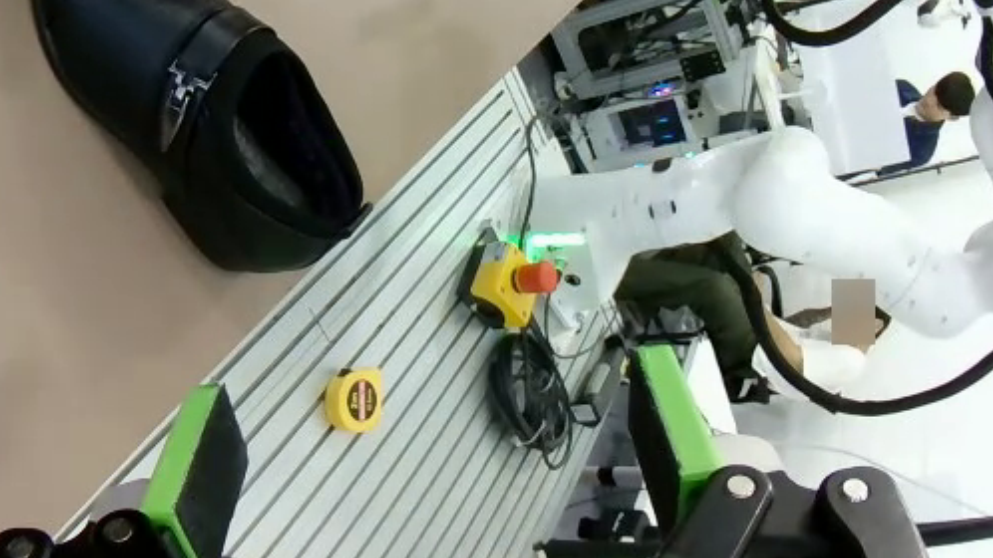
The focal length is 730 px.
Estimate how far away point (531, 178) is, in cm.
101.2
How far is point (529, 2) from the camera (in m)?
0.812
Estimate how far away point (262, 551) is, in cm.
57.2
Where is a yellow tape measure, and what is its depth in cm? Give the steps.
Pixel: (355, 395)
Endpoints: (352, 369), (352, 433)
Span in the image = 433 − 369 = 64 px
True span ≈ 6.1 cm
Distance from the camera = focal length × true span ÷ span in the image = 730 × 6.1 ÷ 64 = 69.6 cm
